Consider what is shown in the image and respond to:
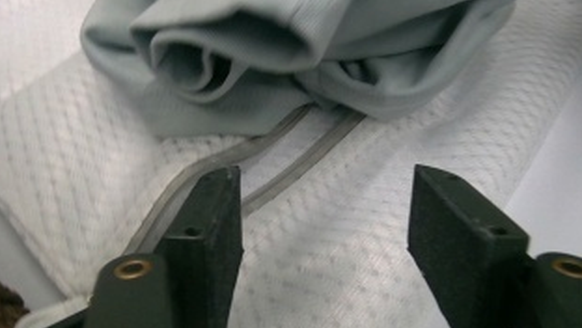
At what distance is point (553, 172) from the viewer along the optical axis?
15.7 centimetres

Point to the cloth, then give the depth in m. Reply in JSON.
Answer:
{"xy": [329, 306], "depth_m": 0.122}

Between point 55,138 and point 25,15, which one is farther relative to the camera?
point 25,15

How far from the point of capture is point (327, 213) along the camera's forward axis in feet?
0.47

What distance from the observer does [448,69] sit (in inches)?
6.22

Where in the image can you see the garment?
(301, 36)

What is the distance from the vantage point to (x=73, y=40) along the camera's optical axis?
19.8 cm

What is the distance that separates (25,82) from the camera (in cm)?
17.9

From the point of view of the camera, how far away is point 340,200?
146 mm

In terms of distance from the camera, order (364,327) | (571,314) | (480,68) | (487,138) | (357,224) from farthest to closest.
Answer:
(480,68) → (487,138) → (357,224) → (364,327) → (571,314)

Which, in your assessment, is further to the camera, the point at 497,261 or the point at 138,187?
the point at 138,187

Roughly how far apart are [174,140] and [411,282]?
10.2 cm

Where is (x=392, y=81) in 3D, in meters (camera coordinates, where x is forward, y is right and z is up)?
(0.162, 0.040, 0.033)

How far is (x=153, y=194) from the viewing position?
0.478ft

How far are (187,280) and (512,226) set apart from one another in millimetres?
57

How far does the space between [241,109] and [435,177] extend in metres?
0.09

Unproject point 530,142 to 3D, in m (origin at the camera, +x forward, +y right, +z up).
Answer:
(0.164, 0.097, 0.009)

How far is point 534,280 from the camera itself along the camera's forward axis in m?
0.07

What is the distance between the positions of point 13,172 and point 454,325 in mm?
157
